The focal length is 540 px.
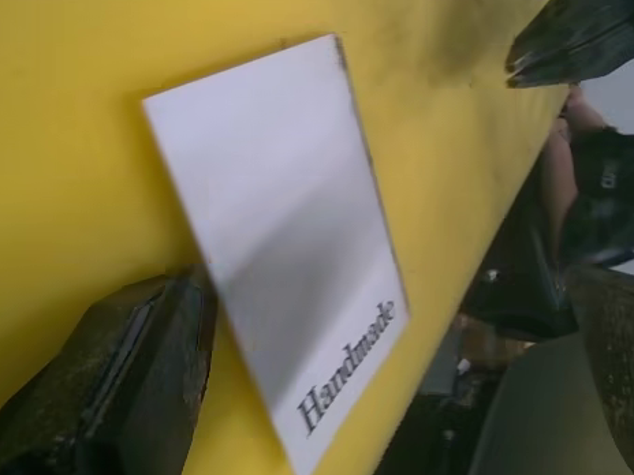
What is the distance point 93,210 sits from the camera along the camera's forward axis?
82 mm

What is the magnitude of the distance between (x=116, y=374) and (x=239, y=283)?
0.112 ft

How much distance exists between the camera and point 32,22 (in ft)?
0.25

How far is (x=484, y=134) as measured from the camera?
0.772 feet

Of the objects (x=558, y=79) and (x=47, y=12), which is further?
(x=558, y=79)

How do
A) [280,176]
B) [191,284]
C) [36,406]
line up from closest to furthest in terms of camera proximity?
[36,406]
[191,284]
[280,176]

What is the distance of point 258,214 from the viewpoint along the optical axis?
0.10 meters

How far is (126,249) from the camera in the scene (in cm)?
8.6

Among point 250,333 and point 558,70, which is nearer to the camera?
point 250,333

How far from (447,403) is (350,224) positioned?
0.19m

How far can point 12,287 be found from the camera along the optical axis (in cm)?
7.3

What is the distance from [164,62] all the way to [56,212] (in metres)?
0.03

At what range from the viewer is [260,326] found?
10.1cm

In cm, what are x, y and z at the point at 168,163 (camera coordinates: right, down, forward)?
(-2.4, -1.2, 8.8)

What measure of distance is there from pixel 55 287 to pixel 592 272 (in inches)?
3.54

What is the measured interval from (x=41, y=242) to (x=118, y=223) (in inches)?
0.47

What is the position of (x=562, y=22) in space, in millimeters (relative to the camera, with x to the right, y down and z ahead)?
(76, -67, 163)

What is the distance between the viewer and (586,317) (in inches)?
3.72

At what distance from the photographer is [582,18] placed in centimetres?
16.2

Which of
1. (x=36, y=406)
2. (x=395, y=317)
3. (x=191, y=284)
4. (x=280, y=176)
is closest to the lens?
(x=36, y=406)

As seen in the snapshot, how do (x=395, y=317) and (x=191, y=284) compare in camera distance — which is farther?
(x=395, y=317)

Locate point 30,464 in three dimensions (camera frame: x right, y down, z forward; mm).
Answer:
(-30, 24, 57)
